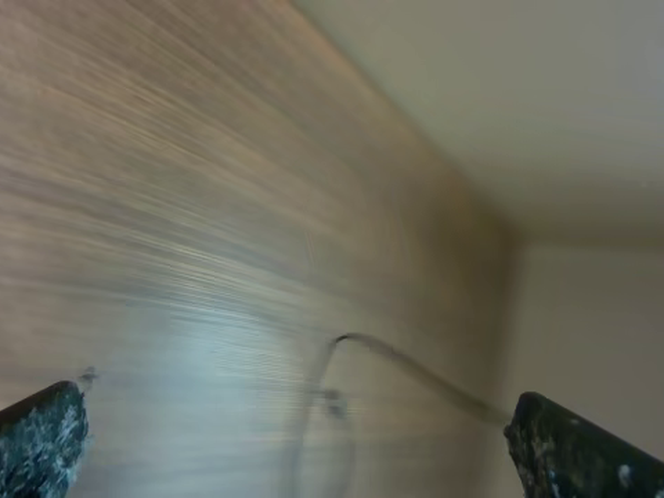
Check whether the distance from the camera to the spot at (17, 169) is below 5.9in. no
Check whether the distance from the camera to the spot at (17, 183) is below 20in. yes
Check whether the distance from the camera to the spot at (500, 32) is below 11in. no
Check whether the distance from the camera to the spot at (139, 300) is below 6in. no
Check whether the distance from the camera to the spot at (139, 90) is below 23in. yes
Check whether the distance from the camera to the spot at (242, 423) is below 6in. no
